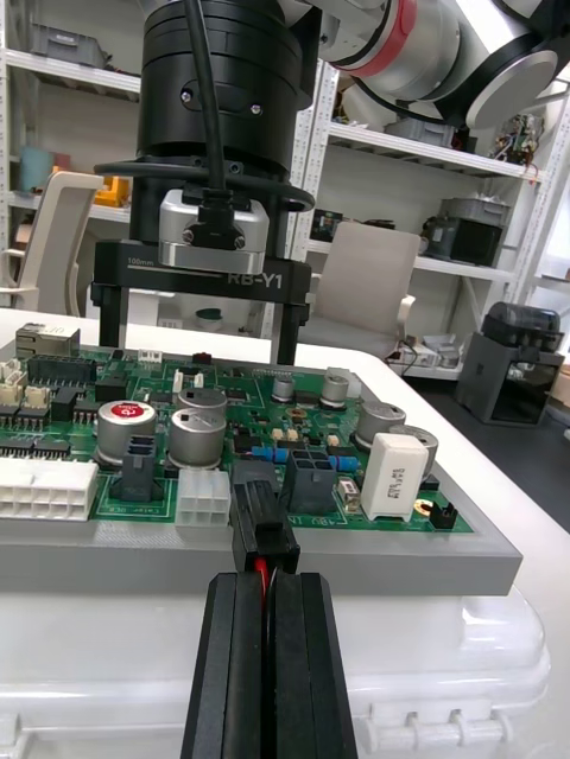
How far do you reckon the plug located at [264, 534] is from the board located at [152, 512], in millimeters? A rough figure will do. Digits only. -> 36
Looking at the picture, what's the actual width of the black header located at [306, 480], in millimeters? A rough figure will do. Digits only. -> 16
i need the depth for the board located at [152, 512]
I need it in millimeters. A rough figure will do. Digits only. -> 128
